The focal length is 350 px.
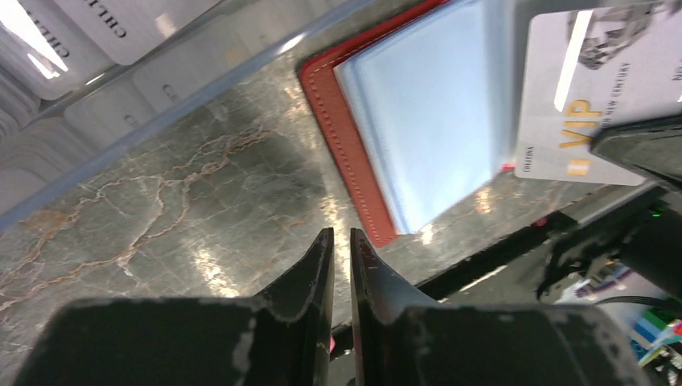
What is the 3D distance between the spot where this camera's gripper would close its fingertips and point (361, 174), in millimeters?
29

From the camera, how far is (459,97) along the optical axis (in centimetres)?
14.6

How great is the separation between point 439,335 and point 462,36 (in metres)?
0.13

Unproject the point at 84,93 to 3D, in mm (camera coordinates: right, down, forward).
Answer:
(-75, -29, 99)

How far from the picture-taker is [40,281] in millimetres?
123

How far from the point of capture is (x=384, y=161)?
14.9 cm

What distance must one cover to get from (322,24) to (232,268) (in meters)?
0.11

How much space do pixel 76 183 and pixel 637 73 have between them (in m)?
0.19

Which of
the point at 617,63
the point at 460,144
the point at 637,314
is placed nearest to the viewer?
the point at 617,63

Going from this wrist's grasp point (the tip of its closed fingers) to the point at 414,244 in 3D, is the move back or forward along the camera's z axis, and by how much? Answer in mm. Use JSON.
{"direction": "forward", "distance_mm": 56}

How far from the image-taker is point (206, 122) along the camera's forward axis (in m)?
0.12

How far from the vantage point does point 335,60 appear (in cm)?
12.2

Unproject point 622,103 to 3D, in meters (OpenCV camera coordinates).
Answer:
(0.106, -0.035, 0.132)

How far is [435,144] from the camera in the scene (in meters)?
0.15

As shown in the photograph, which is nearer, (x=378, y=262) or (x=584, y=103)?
(x=378, y=262)

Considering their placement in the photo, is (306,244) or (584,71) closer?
(584,71)

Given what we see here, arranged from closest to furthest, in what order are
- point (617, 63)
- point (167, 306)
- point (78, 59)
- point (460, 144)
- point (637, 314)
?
point (167, 306), point (78, 59), point (617, 63), point (460, 144), point (637, 314)

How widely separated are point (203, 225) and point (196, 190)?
0.02 m

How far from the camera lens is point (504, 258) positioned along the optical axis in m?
0.27

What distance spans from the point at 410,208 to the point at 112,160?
4.83 inches

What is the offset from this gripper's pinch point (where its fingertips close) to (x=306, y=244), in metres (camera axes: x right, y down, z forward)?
(-0.018, 0.006, 0.019)

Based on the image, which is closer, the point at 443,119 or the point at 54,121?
the point at 54,121

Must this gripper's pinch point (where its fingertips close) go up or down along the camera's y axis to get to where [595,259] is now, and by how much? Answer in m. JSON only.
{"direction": "down", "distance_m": 0.041}

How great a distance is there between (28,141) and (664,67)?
20.4 cm

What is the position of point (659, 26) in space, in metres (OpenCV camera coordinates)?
(0.101, -0.055, 0.112)

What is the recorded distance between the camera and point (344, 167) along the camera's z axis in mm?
150

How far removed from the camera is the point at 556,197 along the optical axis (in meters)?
0.25
